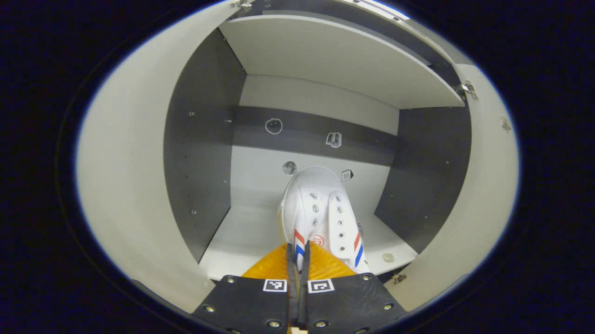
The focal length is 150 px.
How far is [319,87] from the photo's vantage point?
0.390m

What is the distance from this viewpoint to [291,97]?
1.255 feet

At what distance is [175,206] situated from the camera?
0.507 feet

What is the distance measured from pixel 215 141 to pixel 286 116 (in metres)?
0.211

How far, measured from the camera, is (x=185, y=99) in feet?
0.452

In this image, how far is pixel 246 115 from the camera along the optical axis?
0.367 metres

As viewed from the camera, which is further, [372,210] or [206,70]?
[372,210]

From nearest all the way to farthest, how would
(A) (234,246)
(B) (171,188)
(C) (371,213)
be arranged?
(B) (171,188), (A) (234,246), (C) (371,213)

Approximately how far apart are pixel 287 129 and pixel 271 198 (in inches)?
9.87

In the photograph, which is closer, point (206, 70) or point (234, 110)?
point (206, 70)

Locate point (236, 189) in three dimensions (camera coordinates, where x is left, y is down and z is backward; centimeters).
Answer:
(18.8, 7.2, -42.6)

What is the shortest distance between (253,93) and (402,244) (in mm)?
687

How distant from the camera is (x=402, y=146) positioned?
0.448 meters

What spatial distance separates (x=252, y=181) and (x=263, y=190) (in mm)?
50

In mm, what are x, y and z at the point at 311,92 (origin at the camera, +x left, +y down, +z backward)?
(-43, -259, -390)

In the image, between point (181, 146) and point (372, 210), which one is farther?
point (372, 210)

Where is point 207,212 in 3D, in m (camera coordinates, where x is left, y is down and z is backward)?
(0.196, 0.109, -0.268)

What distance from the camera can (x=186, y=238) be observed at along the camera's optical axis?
0.557 ft

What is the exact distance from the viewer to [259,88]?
0.349m

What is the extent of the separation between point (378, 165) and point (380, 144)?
96 millimetres

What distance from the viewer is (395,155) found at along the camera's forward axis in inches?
19.14

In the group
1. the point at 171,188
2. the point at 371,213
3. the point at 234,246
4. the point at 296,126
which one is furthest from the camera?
the point at 371,213

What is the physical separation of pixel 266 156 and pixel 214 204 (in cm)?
20.9
